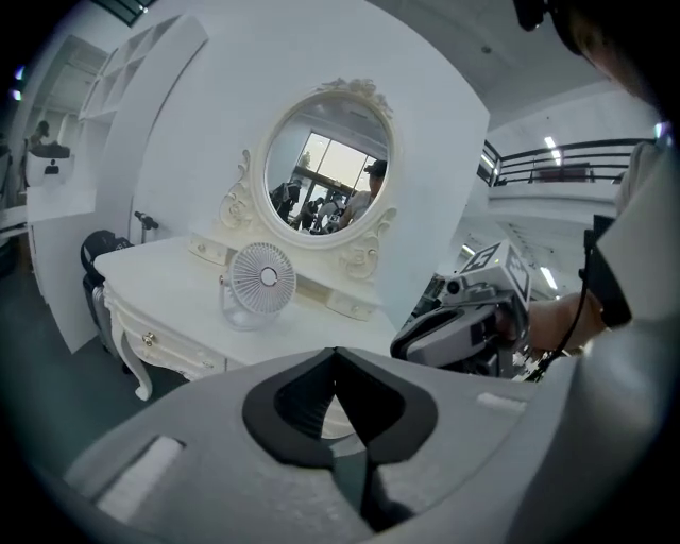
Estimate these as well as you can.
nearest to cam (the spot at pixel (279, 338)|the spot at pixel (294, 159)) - the spot at pixel (279, 338)
